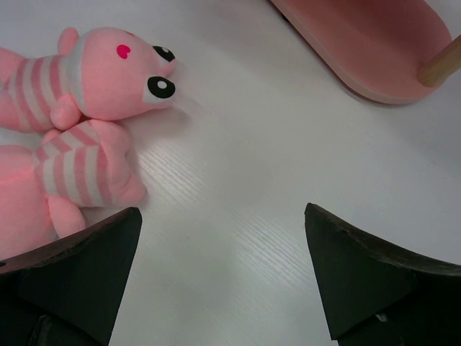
Query: Splitting the image down the middle and listing items per half, on which half's list, right or left, does the pink striped pig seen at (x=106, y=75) not appear?
Result: Right
Query: Suppose the pink striped pig gets flicked horizontally so it leaves the picture as soon as possible. Does it go left or right?
Result: Left
